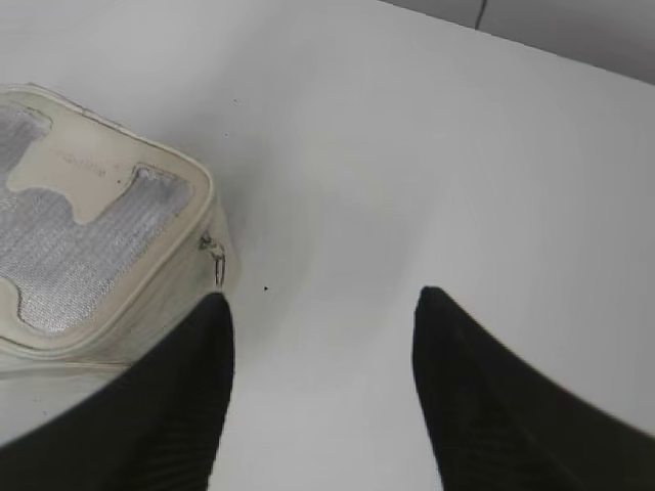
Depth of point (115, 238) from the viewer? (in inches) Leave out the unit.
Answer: 10.9
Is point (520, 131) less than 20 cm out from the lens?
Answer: no
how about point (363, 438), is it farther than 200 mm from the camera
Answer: yes
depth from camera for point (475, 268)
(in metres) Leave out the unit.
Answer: 0.424
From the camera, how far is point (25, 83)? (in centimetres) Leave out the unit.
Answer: 51.7
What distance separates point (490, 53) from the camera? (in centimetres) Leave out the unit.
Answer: 53.0
